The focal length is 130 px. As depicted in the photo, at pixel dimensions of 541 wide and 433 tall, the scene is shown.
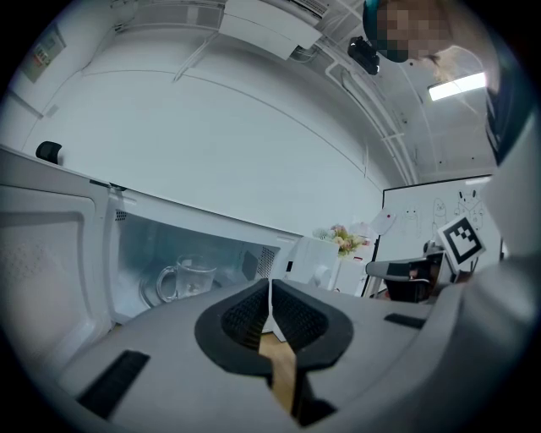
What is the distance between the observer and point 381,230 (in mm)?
1106

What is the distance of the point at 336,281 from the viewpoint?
56.56 inches

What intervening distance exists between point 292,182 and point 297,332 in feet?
3.78

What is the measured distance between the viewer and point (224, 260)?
1.437 feet

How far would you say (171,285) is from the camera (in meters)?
0.26

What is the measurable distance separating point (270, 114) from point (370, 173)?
6.350 feet

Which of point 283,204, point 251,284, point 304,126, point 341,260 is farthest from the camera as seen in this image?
point 341,260

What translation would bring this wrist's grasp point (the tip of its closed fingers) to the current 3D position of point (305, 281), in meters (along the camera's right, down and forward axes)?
(0.063, 0.074, 0.121)

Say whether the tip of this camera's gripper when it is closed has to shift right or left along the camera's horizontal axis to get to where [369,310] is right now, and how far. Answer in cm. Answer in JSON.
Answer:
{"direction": "right", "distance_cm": 4.7}

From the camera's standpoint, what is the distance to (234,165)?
915 mm

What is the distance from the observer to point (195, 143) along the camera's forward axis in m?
0.79

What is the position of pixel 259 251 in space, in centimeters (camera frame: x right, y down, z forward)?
(-2.4, 8.9, 31.7)

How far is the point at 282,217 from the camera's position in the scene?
1095 millimetres

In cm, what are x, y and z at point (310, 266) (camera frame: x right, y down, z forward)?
(8.1, 9.8, 23.4)

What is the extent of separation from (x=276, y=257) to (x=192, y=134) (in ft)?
3.45

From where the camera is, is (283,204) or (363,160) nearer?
(283,204)

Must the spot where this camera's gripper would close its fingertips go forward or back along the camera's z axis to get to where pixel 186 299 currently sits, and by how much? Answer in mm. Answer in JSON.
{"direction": "back", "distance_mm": 46}

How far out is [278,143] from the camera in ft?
3.52

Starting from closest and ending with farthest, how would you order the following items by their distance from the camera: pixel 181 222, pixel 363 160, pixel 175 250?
pixel 181 222, pixel 175 250, pixel 363 160

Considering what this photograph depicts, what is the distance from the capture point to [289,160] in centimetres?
112.0

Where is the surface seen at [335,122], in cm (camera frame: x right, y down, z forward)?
(93.3, -134.4, 144.7)

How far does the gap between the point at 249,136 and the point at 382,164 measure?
2835 mm

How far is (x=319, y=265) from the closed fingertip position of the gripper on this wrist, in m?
0.17

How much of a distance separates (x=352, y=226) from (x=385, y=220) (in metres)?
0.44

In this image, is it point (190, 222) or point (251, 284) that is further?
point (190, 222)

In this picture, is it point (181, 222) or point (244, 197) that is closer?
point (181, 222)

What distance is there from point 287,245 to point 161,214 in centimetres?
22.1
